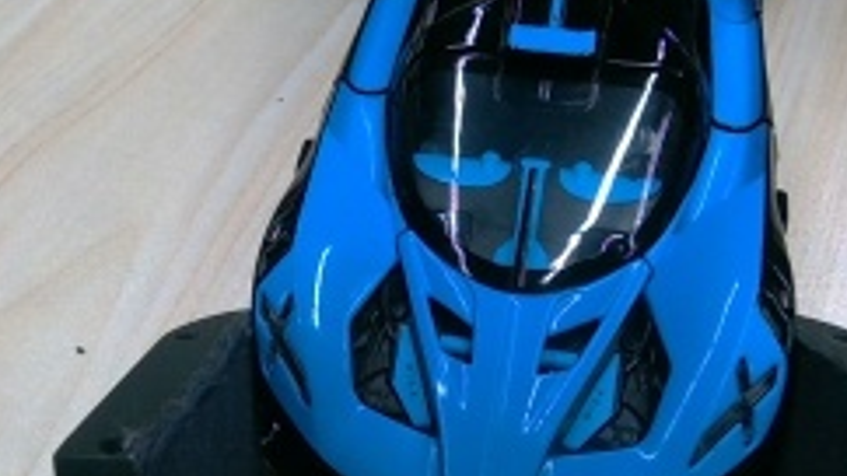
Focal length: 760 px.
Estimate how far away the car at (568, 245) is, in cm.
8.8
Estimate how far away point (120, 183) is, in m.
0.136
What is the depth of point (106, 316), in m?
0.122
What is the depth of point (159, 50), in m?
0.154
